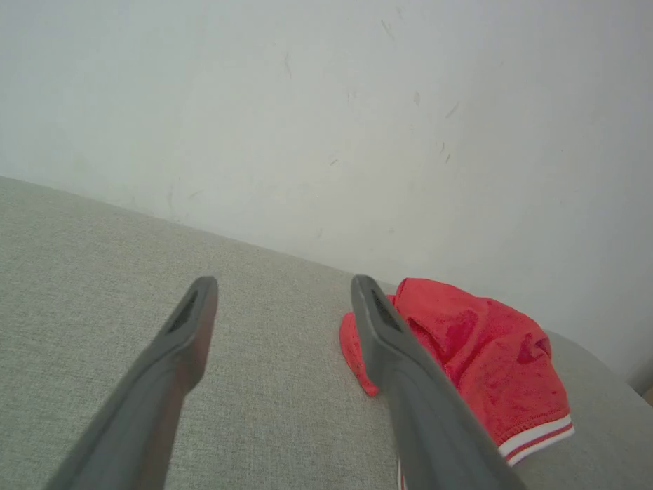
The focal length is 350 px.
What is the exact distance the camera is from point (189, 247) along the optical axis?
0.38 metres

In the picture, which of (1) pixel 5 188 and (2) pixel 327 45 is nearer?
(1) pixel 5 188

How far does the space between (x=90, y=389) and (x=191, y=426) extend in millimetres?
64

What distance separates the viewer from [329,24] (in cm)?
47.2

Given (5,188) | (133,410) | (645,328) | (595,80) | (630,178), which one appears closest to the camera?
(133,410)

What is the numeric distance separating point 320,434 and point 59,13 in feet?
1.91

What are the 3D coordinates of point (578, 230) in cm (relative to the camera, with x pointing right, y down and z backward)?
(48.5, -2.8, -70.4)

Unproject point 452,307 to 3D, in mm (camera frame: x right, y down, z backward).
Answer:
(102, 52, -297)

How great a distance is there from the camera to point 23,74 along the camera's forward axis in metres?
0.43

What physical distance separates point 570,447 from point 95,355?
418 millimetres

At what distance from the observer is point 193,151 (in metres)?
0.52

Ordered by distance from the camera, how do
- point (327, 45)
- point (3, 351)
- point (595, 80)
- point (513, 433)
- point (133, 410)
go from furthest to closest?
1. point (595, 80)
2. point (327, 45)
3. point (513, 433)
4. point (3, 351)
5. point (133, 410)

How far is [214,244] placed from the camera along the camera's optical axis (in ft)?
1.35

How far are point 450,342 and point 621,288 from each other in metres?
0.76

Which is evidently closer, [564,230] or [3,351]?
[3,351]

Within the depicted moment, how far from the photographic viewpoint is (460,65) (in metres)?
0.53

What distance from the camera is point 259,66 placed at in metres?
0.48

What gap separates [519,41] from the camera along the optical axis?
525 mm

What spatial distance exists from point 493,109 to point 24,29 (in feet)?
2.27

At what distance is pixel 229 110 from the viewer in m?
0.50

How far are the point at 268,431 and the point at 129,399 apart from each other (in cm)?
18.3

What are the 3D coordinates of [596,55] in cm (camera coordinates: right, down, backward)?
(42.1, -29.6, -55.3)

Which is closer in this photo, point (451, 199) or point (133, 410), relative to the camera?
point (133, 410)
